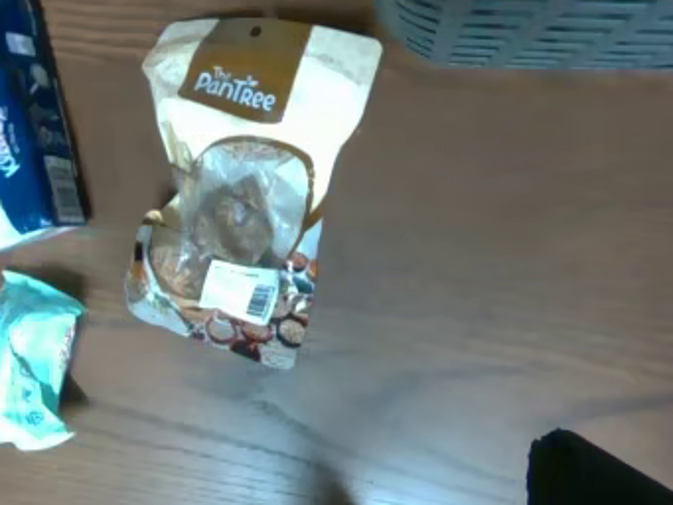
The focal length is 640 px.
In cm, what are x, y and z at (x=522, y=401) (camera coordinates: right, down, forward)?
(11.7, 9.5, 43.2)

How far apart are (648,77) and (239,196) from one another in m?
0.265

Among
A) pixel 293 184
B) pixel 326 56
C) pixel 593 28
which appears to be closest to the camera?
pixel 593 28

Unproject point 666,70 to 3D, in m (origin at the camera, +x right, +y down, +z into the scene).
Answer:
(0.200, -0.112, 0.418)

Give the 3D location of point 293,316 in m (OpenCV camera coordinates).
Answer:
(-0.031, 0.043, 0.431)

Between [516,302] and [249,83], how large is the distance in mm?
219

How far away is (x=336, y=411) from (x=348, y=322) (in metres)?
0.061

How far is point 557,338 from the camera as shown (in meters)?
0.430

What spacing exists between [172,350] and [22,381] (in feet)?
0.334

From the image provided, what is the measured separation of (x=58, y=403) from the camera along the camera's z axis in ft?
1.470

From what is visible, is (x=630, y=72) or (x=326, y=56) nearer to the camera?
(x=326, y=56)

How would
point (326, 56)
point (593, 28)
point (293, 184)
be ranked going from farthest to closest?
point (293, 184) > point (326, 56) > point (593, 28)

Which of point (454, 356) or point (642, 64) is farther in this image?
point (454, 356)

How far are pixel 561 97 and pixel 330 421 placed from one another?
0.847 ft

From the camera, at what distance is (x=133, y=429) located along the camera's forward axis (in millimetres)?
446

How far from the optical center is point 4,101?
1.258 ft

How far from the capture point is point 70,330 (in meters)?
0.418

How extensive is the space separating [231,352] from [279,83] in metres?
0.177

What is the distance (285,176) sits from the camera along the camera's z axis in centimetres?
41.6

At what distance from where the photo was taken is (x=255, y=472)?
0.443m

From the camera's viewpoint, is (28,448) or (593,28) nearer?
(593,28)

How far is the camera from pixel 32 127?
1.297ft

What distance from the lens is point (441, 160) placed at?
43.0 cm
